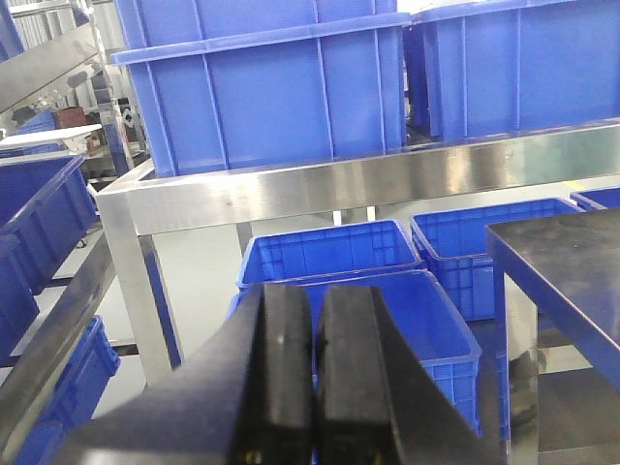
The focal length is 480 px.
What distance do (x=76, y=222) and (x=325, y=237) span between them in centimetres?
63.7

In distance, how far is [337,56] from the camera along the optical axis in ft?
1.837

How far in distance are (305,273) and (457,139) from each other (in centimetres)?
82.0

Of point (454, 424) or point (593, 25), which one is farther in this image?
point (593, 25)

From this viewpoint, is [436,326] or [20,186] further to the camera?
[20,186]

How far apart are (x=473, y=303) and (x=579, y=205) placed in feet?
1.143

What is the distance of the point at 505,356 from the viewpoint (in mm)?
569

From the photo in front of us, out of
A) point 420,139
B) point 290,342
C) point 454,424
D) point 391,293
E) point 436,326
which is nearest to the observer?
point 454,424

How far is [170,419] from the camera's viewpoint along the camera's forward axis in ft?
0.207

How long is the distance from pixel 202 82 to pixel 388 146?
0.239 metres

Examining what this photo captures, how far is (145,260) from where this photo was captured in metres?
0.586

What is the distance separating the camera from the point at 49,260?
0.997m

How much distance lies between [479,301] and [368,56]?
2.373ft

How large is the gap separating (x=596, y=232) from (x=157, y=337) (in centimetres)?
52.5

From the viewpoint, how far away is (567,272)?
44.3cm

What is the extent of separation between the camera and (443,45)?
0.573 meters

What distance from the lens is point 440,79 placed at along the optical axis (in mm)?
588

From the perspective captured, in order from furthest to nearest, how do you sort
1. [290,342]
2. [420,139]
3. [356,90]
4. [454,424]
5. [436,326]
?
[436,326]
[420,139]
[356,90]
[290,342]
[454,424]

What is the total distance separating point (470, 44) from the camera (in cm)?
57.4

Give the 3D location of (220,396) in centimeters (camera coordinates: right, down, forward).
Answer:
(-1.2, 2.7, 7.0)

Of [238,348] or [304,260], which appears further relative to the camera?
[304,260]

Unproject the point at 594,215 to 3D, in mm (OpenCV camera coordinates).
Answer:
(338, 5, 554)

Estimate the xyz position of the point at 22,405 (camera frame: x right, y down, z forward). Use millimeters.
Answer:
(-427, 300, 738)
